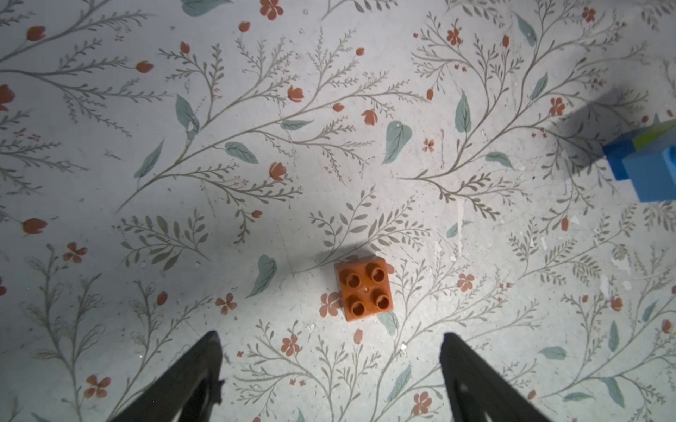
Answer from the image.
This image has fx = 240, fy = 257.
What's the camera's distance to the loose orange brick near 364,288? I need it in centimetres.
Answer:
14.9 centimetres
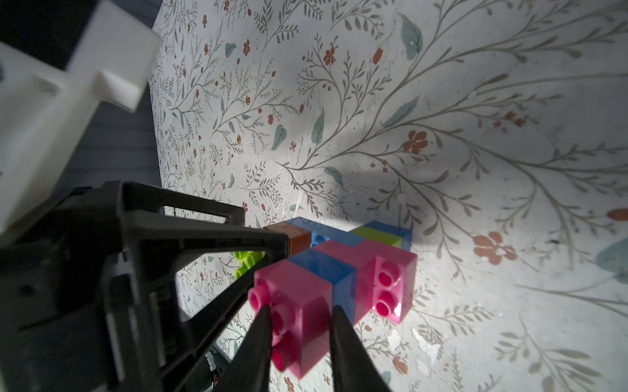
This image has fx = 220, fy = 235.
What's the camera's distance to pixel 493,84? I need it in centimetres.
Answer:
12.3 centimetres
